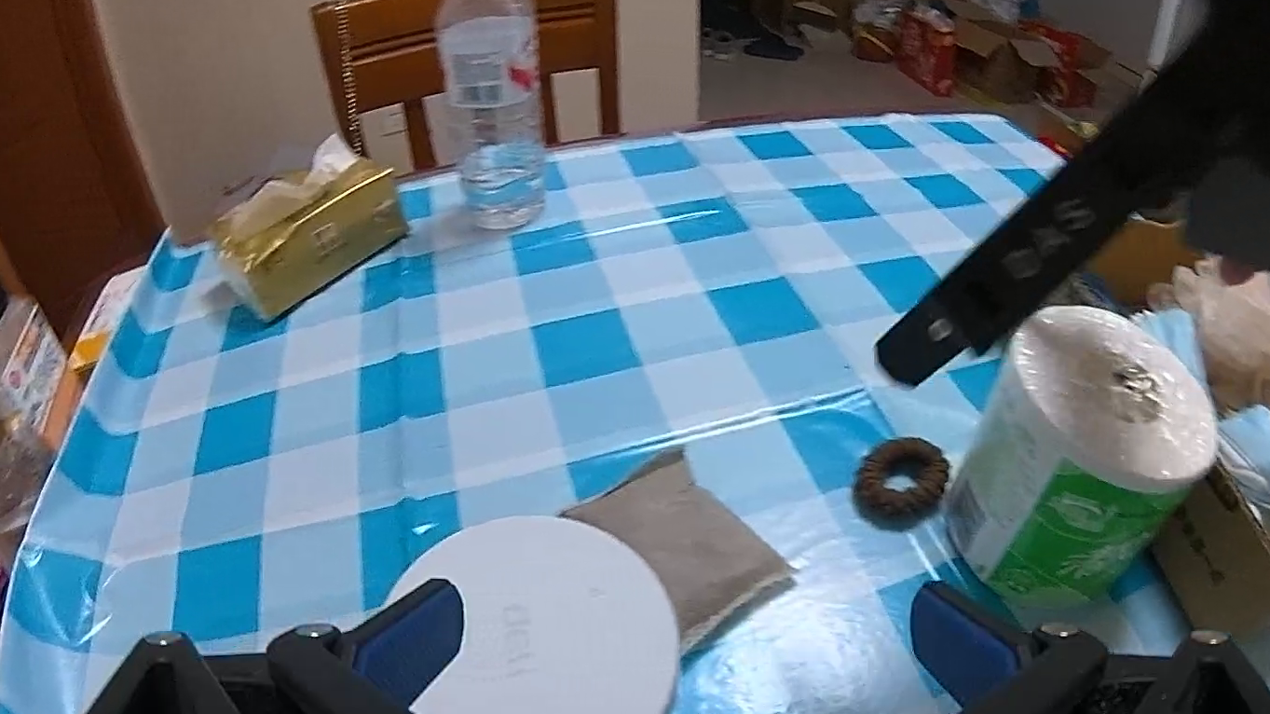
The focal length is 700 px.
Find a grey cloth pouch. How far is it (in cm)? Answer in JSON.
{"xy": [687, 542], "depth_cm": 29.1}
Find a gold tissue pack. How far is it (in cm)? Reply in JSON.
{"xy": [309, 235], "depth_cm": 41.7}
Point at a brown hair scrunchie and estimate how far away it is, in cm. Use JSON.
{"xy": [901, 484], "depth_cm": 32.9}
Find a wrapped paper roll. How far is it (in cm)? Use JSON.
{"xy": [1092, 459], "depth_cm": 21.6}
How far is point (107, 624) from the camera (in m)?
0.256
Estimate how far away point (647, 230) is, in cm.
48.7
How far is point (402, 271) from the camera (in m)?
0.453
